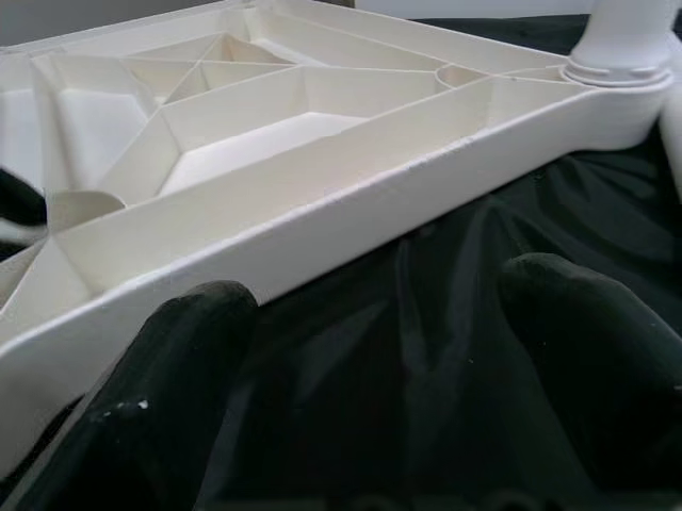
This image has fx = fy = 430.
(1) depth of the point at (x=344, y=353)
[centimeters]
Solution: 13 centimeters
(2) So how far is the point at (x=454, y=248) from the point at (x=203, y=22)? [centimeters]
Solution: 37 centimeters
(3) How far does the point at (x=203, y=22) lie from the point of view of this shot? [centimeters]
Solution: 41 centimeters
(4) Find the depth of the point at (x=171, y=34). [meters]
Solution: 0.40 meters
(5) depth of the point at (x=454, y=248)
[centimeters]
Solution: 16 centimeters
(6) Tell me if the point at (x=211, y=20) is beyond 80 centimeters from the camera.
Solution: no
